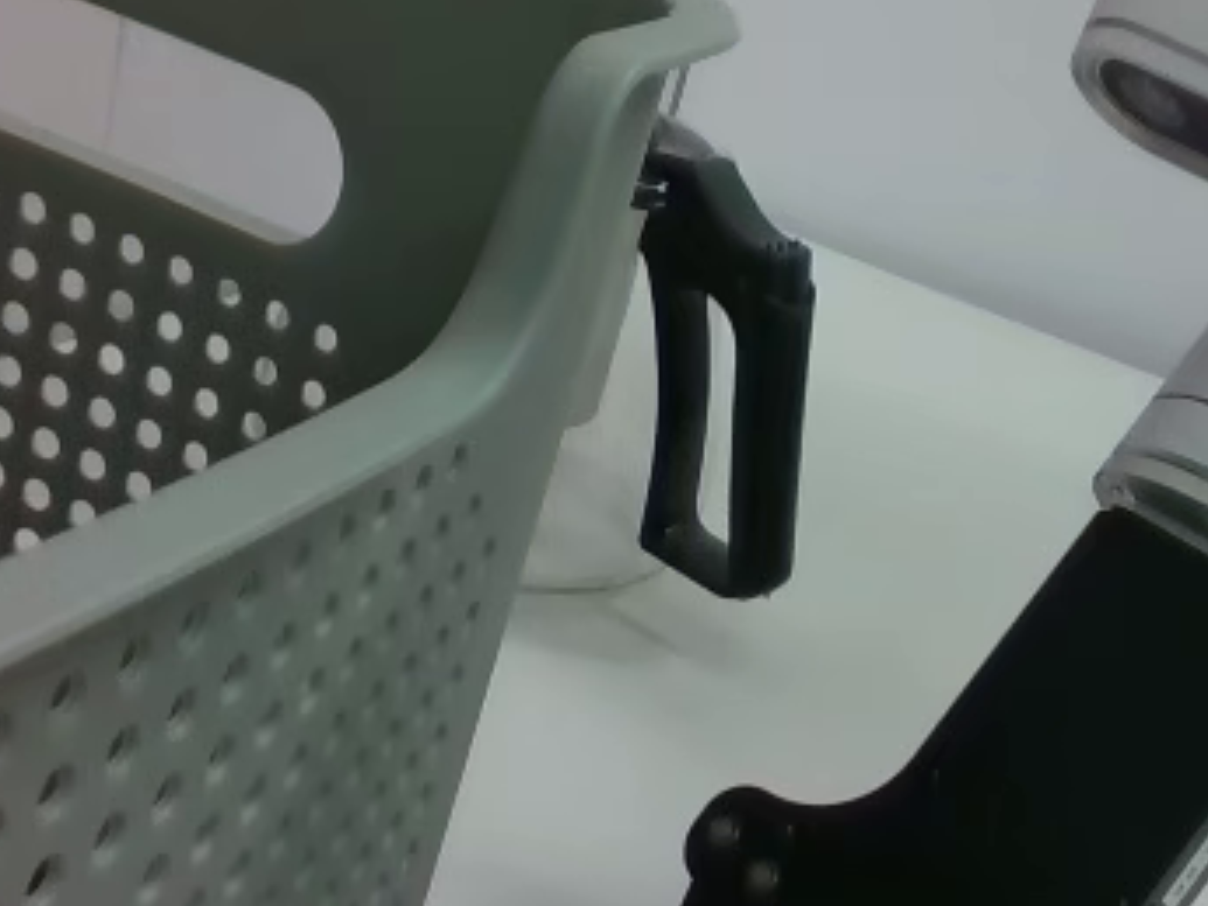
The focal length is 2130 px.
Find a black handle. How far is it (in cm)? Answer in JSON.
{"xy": [712, 246], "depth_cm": 51.1}
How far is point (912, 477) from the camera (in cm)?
70.5
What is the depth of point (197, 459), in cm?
36.9
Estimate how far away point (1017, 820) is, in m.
0.293
